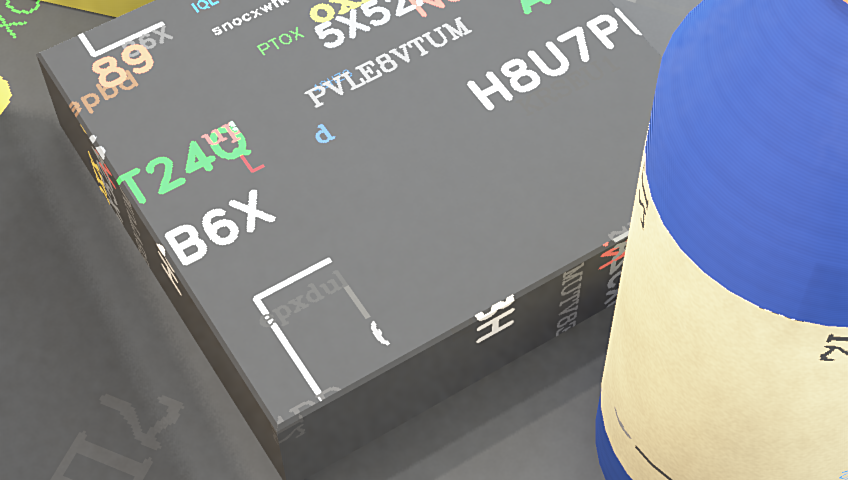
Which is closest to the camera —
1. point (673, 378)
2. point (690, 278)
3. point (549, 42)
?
point (690, 278)

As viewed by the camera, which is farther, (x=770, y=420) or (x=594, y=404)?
(x=594, y=404)

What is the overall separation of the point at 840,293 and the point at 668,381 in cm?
4.8

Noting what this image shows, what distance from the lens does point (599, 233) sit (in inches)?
11.87

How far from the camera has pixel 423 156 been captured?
31.2 centimetres

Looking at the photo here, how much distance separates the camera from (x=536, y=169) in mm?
310

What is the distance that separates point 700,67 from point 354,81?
126 millimetres

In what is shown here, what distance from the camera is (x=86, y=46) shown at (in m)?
0.33

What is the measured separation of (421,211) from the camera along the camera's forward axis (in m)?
0.30

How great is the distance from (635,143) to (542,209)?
2.5 centimetres

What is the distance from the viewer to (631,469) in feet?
0.93

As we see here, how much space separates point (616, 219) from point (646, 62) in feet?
0.13

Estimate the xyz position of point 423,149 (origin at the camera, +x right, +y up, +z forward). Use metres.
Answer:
(0.000, 0.018, 0.313)

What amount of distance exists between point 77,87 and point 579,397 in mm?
123

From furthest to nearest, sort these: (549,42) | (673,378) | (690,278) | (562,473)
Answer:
(549,42) > (562,473) > (673,378) > (690,278)

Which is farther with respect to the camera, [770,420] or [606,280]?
[606,280]

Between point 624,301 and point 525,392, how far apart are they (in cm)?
6.0

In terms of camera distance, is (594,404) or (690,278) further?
(594,404)

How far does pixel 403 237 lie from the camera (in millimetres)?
302

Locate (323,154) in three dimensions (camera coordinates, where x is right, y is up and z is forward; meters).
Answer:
(-0.020, 0.017, 0.313)

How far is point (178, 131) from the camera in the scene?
1.038ft

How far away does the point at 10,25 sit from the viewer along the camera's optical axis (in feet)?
1.21

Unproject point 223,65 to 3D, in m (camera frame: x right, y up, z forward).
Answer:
(-0.042, 0.037, 0.326)
